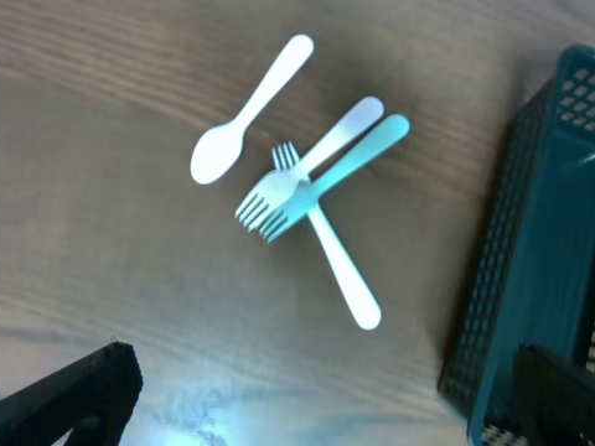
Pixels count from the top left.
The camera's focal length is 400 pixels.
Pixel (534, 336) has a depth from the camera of 12 inches.
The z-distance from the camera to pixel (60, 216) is 13 inches.
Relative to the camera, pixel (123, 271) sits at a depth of 12 inches.
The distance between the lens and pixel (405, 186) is 13 inches.
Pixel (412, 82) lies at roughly 14 inches from the camera.
